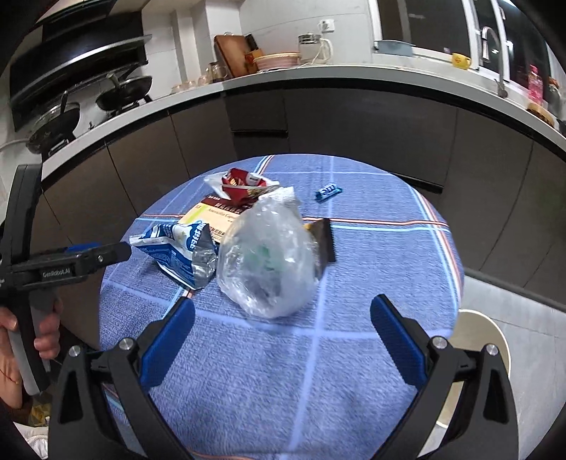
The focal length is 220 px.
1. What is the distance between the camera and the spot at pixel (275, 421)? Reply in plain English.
Looks like 12.1 centimeters.
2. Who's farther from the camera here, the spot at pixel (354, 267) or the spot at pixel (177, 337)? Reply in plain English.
The spot at pixel (354, 267) lies farther out.
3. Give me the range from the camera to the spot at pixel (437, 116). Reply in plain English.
About 50.3 centimeters.
